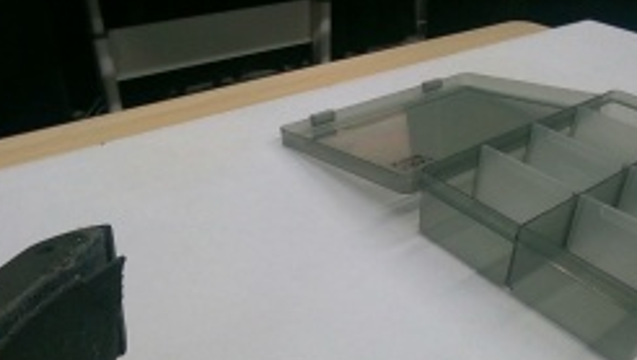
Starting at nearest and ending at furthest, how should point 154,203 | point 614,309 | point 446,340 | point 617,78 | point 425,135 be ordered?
point 614,309
point 446,340
point 154,203
point 425,135
point 617,78

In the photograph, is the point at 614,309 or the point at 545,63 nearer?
the point at 614,309

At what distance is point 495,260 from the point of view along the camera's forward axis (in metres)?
0.28

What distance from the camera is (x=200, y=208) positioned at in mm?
342

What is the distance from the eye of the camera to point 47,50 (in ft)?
3.53

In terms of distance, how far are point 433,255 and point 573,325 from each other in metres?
0.08

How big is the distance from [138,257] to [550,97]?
0.36 metres

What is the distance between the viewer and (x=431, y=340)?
24.9 centimetres

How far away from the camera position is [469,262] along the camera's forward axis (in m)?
0.29

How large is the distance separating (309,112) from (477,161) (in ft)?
0.57

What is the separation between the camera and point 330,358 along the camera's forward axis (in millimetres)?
242

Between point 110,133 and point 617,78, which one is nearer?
point 110,133

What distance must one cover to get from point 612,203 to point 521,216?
0.05 m

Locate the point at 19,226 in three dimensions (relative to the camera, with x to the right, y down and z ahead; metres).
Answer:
(-0.171, 0.027, 0.329)

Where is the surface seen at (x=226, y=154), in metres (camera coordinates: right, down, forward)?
(-0.064, -0.018, 0.399)

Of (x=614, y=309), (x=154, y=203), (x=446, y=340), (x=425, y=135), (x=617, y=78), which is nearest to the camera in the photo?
(x=614, y=309)

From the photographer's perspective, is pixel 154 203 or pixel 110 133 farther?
pixel 110 133

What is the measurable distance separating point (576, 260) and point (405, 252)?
0.10 m

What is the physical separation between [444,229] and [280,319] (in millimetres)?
102

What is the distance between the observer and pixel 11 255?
0.31 m

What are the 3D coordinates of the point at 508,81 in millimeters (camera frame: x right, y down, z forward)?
(172, -88, 505)

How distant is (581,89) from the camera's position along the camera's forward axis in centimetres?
49.6

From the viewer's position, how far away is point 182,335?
256 millimetres
